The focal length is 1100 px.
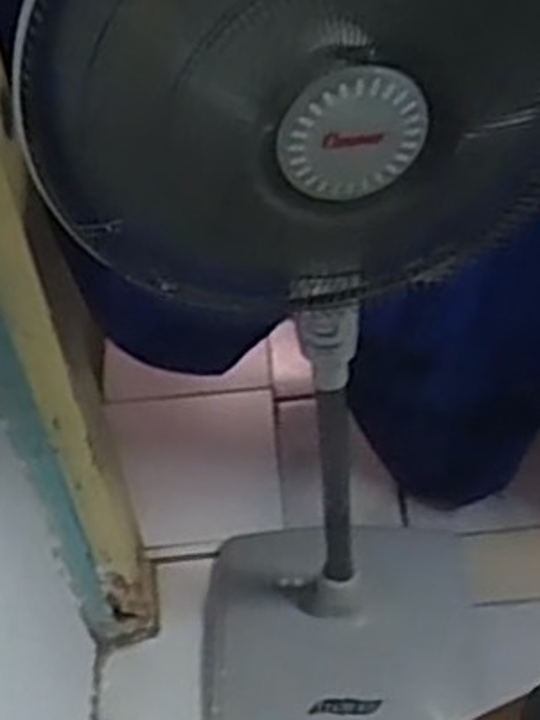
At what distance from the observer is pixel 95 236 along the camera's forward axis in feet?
2.589

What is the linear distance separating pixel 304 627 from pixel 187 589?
0.196 metres

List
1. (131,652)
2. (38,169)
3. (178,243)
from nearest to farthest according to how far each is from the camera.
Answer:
(38,169) → (178,243) → (131,652)

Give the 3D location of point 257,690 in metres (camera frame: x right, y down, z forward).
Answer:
(-0.017, 0.438, 1.443)

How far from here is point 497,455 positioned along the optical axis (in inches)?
63.26

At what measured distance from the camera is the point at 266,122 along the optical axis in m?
0.718

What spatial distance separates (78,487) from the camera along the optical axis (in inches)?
49.93

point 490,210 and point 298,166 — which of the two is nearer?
point 298,166

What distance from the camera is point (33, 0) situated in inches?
25.36

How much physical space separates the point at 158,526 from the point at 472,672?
0.534m

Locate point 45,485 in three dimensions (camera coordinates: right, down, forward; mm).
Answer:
(-267, 149, 1292)

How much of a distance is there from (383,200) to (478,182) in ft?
0.278

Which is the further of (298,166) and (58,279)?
(58,279)

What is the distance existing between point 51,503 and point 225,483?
20.46 inches

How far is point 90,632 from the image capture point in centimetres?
144.3

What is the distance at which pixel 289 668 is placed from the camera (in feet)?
4.777

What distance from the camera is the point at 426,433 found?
1.569 metres

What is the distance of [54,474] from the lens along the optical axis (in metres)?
1.266

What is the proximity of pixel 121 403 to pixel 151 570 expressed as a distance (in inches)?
11.19

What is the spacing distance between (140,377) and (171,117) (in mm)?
1018

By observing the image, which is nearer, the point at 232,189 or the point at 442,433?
the point at 232,189

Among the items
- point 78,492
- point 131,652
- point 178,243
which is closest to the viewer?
point 178,243

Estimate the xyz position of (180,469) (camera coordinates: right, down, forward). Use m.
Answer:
(-0.144, 0.175, 1.744)
